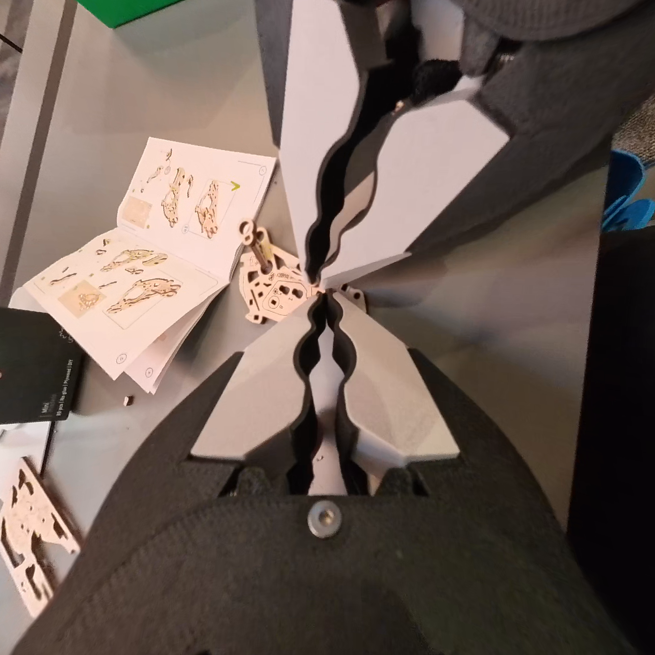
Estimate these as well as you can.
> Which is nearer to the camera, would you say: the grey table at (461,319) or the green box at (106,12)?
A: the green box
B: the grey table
B
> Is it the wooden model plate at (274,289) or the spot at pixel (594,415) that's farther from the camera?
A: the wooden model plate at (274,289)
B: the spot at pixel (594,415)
A
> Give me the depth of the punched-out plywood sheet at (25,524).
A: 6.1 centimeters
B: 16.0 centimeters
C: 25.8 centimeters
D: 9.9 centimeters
C
